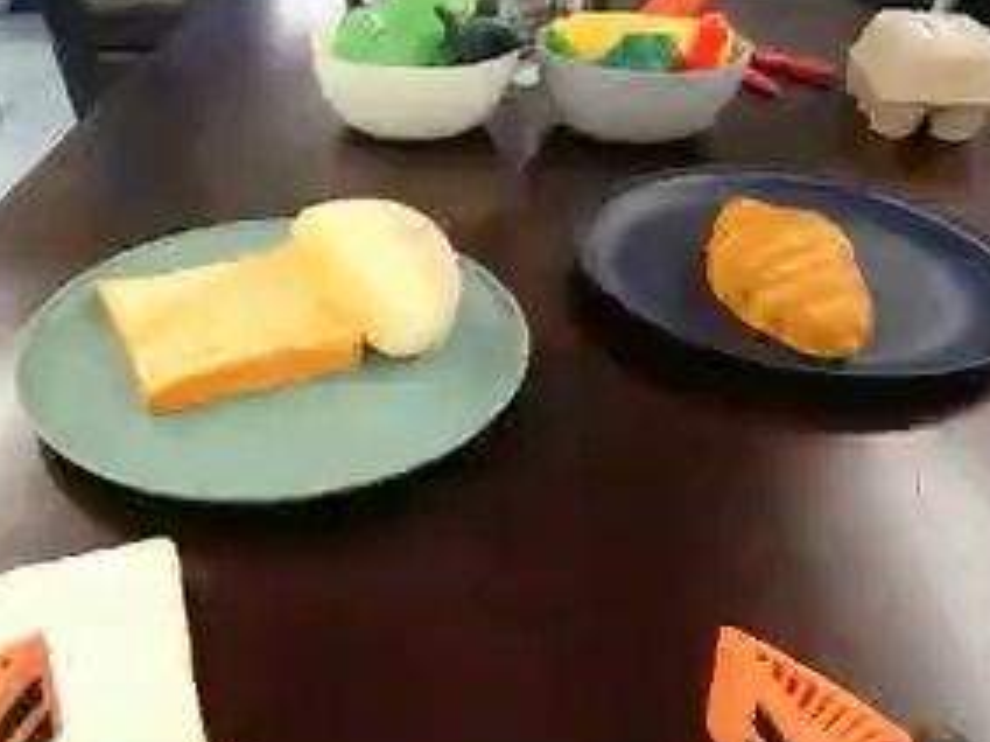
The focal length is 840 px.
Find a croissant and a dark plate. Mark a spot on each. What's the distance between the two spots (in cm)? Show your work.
Croissant: at (792, 274), depth ~ 44.0 cm
Dark plate: at (981, 306), depth ~ 47.0 cm
Gap across the image ~ 12.3 cm
Depth gap = 47.0 - 44.0 = 3.0 cm
Distance = sqrt(gap across the image**2 + depth gap**2) = sqrt(12.3**2 + 3.0**2) = 12.7 cm
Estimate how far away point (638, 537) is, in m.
0.347
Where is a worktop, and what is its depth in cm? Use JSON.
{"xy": [564, 617], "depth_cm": 31.5}
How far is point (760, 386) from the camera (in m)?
0.426
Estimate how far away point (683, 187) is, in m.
0.579
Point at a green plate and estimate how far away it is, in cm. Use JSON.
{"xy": [281, 442], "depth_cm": 38.2}
